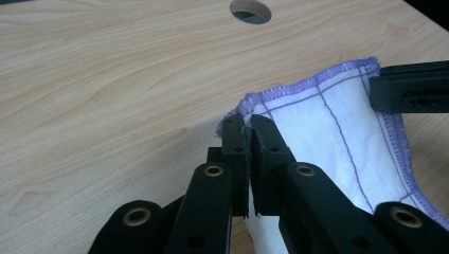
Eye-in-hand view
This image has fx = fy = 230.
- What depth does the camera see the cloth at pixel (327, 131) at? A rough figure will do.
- About 0.13 m.
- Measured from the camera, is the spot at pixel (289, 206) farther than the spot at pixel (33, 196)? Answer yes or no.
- No.
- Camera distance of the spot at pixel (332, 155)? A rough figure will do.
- About 0.14 m.
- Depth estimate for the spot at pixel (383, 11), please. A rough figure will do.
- About 0.31 m.
